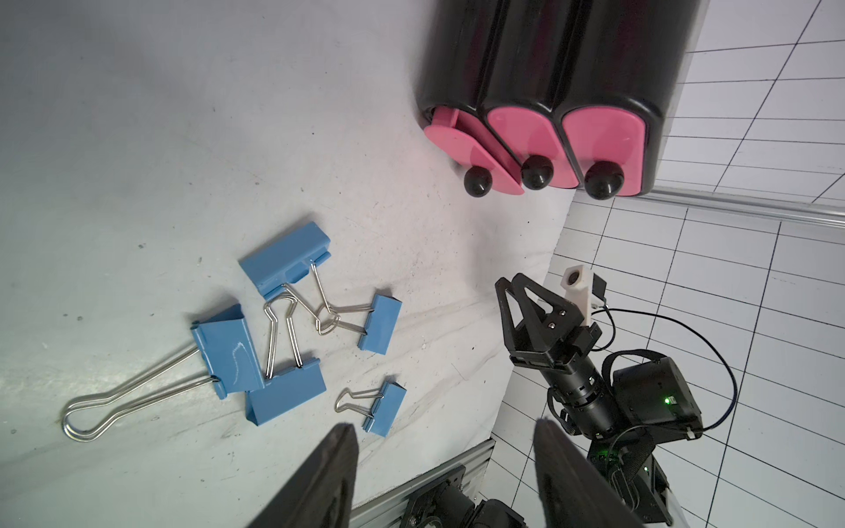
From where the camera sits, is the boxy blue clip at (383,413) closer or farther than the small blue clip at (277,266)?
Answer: farther
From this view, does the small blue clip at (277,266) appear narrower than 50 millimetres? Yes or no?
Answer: yes
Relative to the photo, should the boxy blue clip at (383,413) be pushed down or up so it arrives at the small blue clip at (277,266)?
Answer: up
